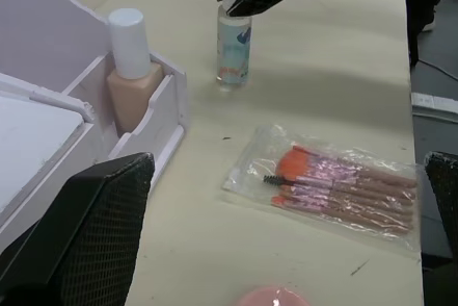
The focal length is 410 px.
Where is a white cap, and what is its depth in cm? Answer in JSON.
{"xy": [127, 33], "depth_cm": 28.1}
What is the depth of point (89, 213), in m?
0.068
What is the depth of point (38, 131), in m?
0.197
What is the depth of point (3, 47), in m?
0.337
